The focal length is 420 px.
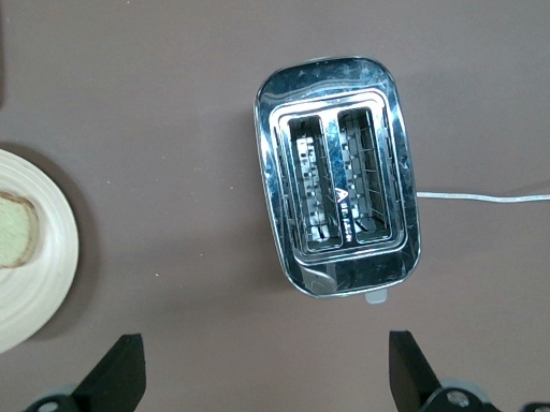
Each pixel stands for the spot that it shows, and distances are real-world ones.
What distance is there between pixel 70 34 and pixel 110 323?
43.1 centimetres

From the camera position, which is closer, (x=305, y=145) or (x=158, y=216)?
(x=305, y=145)

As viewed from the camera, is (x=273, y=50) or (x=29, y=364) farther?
(x=29, y=364)

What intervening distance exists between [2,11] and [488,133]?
726 mm

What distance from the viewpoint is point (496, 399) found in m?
0.626

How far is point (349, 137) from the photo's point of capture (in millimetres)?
508

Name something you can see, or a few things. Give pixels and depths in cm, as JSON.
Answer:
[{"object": "toaster", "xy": [337, 192], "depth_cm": 42.5}, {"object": "plate", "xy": [2, 305], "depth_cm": 63.4}]

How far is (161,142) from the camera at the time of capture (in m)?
0.612

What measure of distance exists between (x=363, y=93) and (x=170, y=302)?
420 millimetres

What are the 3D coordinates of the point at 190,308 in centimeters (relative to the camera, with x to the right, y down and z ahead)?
(-12.6, 15.3, 63.5)

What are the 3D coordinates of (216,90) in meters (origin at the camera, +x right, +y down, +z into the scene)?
(-0.084, -0.168, 0.600)

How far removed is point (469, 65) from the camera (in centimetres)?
57.6

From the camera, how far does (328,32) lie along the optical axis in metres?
0.582

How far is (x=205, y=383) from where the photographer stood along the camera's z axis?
2.120ft

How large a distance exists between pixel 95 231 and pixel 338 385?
1.425 feet

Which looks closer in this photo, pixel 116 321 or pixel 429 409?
pixel 429 409

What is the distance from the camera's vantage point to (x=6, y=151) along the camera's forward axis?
62.7 centimetres

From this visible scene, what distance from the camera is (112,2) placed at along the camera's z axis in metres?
0.594
